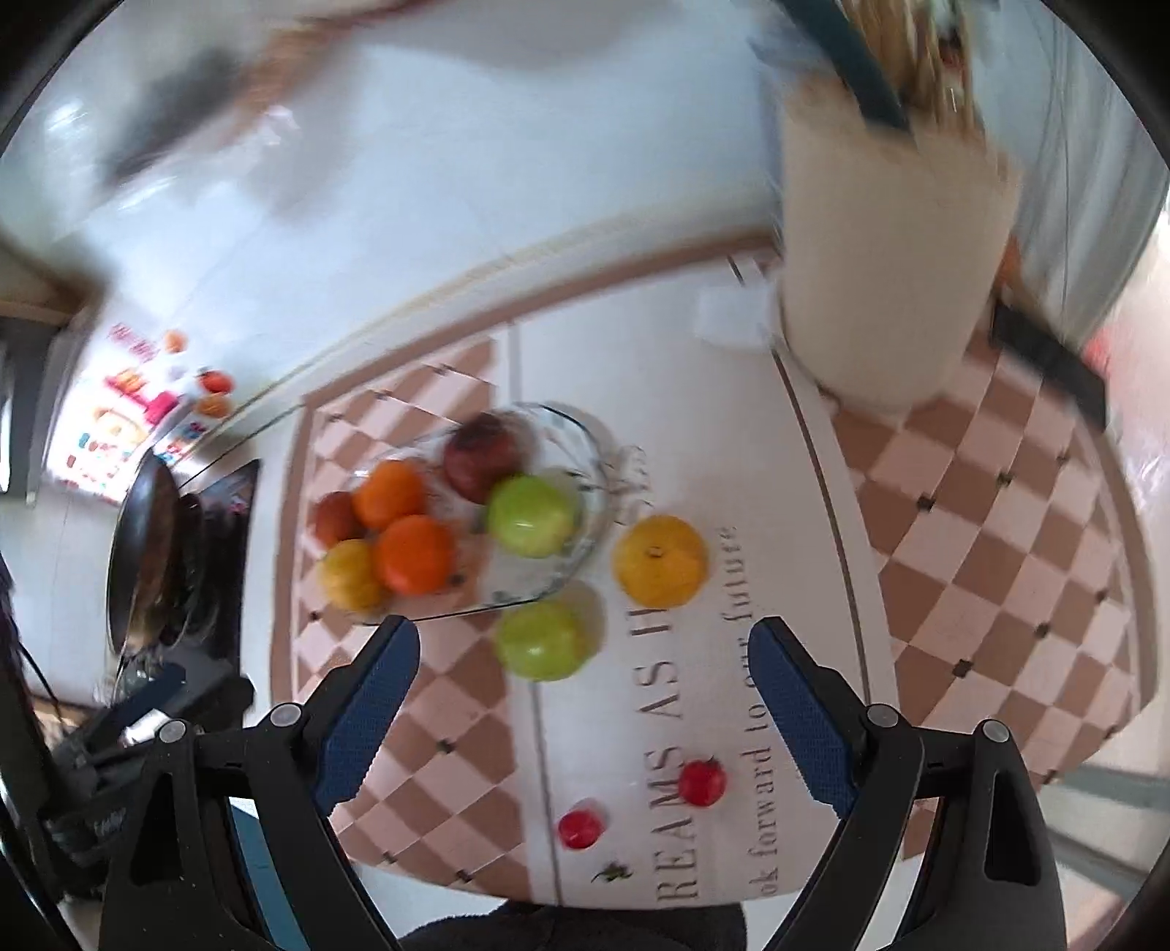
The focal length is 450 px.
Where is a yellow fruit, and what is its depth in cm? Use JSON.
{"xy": [660, 560], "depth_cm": 24.8}
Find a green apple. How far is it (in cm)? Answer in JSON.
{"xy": [531, 516], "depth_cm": 28.8}
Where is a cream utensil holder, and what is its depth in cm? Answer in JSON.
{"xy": [878, 279], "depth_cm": 18.7}
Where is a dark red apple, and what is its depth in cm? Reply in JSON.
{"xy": [483, 454], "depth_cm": 31.0}
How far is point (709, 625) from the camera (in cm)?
27.9
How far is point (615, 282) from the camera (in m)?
0.409
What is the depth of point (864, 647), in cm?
23.8
